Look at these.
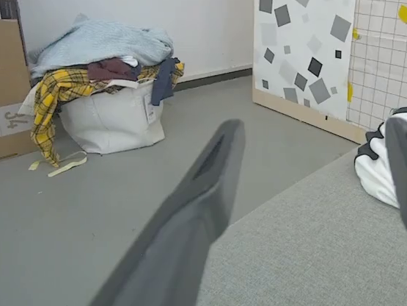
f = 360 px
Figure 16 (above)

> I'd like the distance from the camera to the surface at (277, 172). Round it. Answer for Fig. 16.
~120 cm
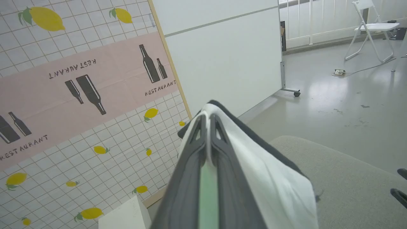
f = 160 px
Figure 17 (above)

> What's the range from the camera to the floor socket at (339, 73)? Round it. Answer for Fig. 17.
~176 cm
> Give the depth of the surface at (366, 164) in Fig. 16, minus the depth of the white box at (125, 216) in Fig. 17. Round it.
-35 cm
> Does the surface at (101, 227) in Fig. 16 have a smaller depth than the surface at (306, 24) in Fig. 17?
Yes
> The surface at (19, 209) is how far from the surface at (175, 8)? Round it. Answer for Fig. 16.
~109 cm
